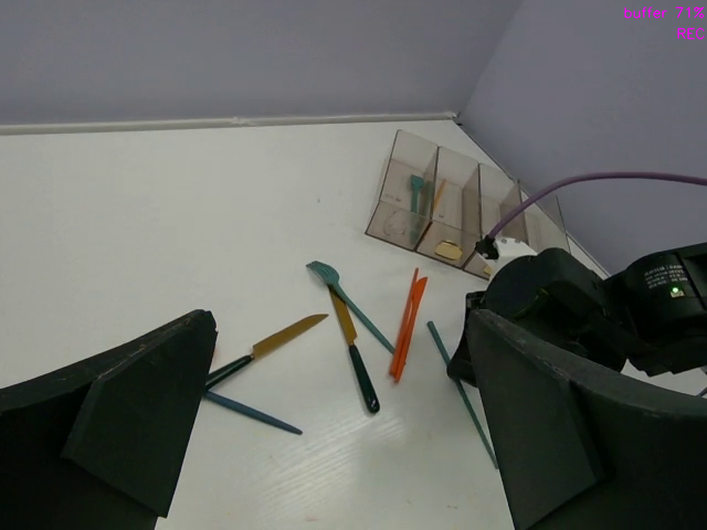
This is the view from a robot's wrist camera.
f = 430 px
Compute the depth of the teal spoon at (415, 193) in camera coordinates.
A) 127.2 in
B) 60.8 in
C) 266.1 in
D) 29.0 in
D
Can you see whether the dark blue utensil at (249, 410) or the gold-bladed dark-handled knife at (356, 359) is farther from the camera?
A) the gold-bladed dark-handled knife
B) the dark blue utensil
A
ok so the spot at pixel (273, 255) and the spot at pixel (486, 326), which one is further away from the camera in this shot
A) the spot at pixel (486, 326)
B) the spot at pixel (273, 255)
B
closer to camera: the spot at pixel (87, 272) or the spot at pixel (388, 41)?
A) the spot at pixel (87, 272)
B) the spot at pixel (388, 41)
A
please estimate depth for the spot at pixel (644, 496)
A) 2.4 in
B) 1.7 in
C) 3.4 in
A
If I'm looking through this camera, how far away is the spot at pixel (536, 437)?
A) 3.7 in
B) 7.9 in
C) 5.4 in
A
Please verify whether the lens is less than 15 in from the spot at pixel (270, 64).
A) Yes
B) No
B
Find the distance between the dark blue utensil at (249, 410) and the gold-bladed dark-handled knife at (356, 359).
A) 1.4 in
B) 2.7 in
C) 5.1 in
C
